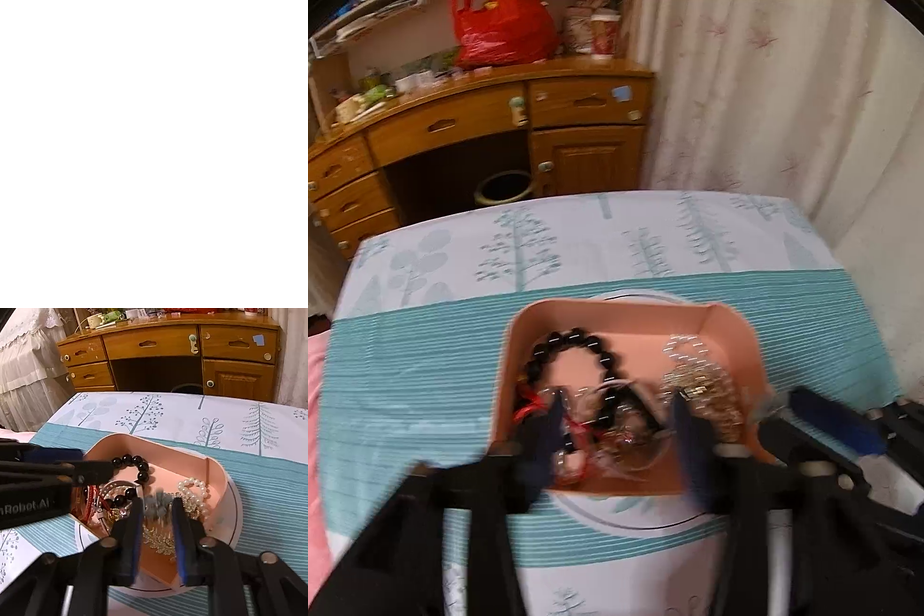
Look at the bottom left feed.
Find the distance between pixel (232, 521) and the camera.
20.5 cm.

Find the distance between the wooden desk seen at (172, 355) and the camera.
83.3 cm.

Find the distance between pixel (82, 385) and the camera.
115.4 cm.

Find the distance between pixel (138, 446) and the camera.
26.8 cm.

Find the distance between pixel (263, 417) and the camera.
30.6 cm.

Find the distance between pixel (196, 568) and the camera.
6.8 cm.

